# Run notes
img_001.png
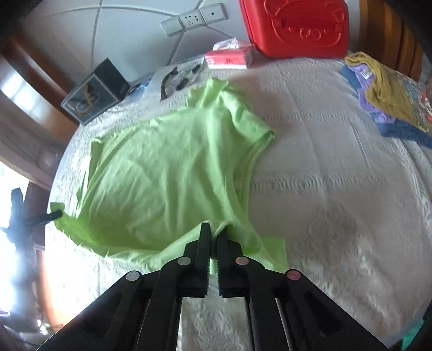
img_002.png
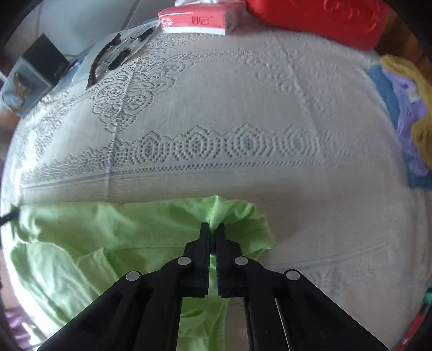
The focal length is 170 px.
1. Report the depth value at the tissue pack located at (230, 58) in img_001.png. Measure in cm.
33.3 cm
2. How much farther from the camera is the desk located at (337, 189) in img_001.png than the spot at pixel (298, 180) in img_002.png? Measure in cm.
6.4 cm
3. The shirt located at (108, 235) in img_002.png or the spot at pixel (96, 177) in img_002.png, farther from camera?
the spot at pixel (96, 177) in img_002.png
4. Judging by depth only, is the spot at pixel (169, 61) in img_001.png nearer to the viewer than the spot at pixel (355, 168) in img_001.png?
no
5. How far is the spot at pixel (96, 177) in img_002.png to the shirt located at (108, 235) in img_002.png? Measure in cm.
7.1 cm
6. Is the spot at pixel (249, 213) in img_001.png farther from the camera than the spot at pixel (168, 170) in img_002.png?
yes
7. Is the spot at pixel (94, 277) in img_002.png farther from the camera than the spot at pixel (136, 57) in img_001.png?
no
